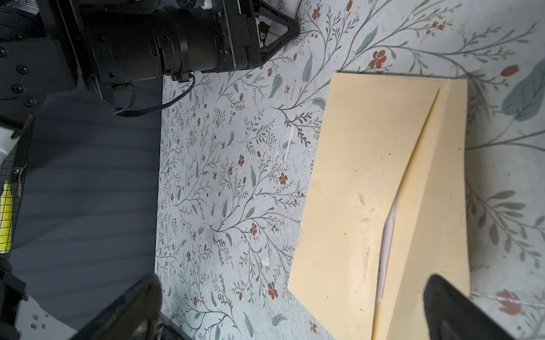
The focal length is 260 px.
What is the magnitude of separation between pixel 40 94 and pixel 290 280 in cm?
26.7

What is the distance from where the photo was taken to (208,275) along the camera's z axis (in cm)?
47.5

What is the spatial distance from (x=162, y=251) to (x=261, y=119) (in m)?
0.49

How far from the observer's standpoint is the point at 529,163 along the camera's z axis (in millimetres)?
137

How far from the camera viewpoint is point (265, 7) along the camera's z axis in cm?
26.0

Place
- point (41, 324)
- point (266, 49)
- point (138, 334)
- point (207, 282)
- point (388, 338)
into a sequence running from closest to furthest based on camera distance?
point (138, 334), point (388, 338), point (266, 49), point (41, 324), point (207, 282)

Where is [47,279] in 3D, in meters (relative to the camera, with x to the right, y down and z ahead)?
(-0.519, 0.233, 0.692)

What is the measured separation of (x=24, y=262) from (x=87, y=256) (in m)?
0.11

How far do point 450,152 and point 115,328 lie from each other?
0.616 ft

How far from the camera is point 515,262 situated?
5.67 inches

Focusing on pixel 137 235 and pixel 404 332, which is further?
pixel 137 235

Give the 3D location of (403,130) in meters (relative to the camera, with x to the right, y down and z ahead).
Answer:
(0.100, -0.029, 0.193)

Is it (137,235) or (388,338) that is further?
(137,235)

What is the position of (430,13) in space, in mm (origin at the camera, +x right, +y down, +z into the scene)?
(119, -110, 178)

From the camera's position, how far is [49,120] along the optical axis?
2.325 feet

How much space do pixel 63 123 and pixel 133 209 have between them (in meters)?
0.28

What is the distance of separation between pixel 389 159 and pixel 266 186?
7.02 inches

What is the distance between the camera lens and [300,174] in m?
0.30

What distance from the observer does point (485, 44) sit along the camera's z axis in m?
0.15

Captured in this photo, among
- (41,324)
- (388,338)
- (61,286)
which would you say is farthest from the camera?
(61,286)

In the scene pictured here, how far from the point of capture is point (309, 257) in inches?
10.83

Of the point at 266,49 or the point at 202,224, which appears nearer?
the point at 266,49

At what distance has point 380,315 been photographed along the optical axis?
21.5 cm
